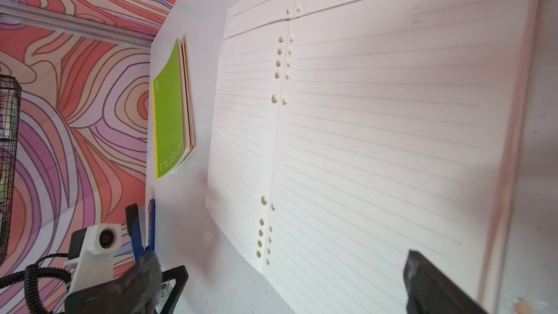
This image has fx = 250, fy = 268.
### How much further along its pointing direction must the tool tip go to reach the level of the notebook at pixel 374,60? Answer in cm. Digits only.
9

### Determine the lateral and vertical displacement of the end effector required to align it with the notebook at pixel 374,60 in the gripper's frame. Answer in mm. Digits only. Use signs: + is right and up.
(54, 51)

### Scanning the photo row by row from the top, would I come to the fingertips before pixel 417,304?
yes

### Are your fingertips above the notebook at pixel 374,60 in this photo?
no

